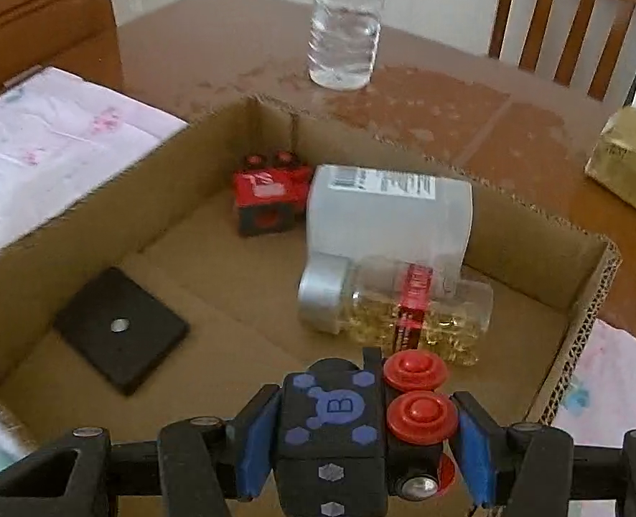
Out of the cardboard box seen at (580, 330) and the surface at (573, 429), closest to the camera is the cardboard box seen at (580, 330).
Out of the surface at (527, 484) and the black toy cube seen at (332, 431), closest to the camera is the surface at (527, 484).
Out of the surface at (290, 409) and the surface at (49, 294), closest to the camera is the surface at (290, 409).
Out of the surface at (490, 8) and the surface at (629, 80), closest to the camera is the surface at (629, 80).
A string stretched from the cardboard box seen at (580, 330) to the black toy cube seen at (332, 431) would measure 148 mm.
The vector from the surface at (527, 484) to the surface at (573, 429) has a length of 216 mm.
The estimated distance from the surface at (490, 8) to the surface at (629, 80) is 361 mm.
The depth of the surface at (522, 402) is 251 mm.
